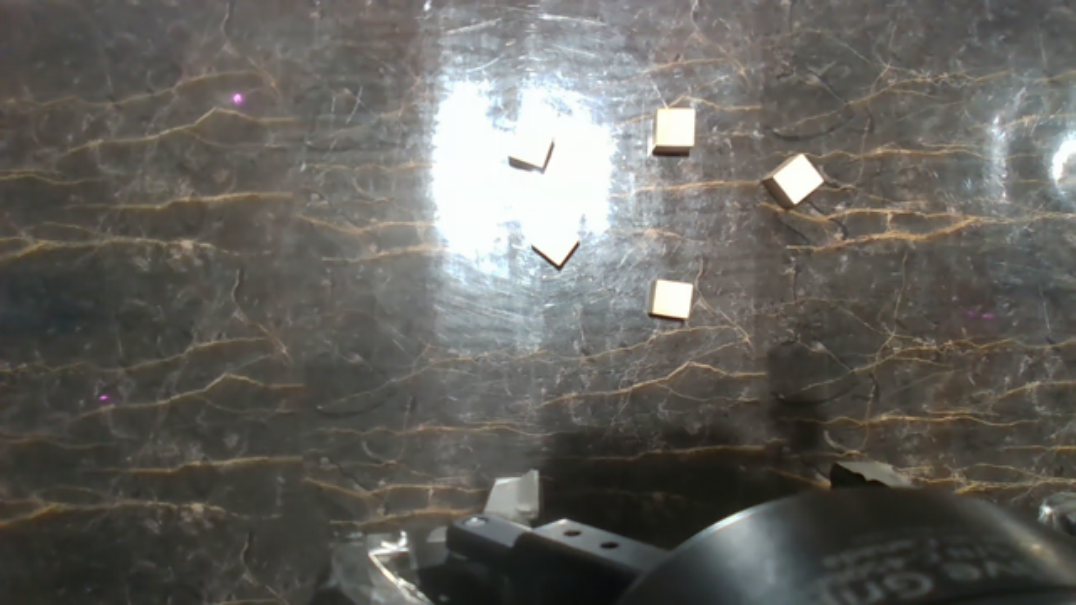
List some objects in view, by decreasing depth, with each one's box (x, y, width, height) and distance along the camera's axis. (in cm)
1. small wooden cube: [531, 232, 49, 37]; 41.9 cm
2. small wooden cube: [509, 133, 46, 38]; 41.7 cm
3. small wooden cube: [649, 279, 44, 40]; 40.7 cm
4. small wooden cube: [652, 108, 42, 47]; 40.3 cm
5. small wooden cube: [763, 155, 61, 53]; 40.2 cm

